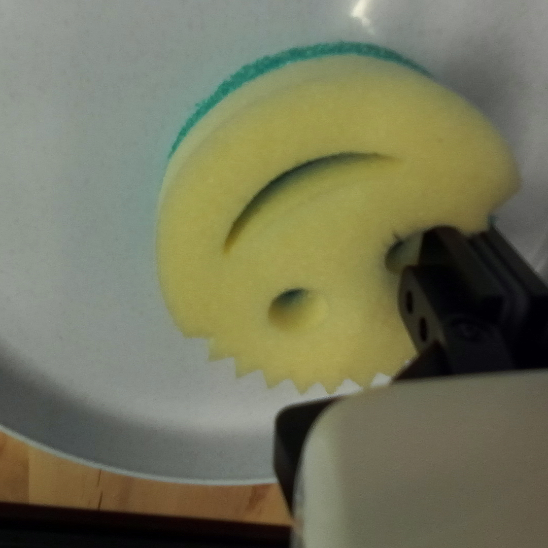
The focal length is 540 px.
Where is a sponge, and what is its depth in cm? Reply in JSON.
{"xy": [337, 157], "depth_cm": 14.0}
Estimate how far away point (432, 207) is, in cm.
14.1
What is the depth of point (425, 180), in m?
0.137
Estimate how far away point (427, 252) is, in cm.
14.8
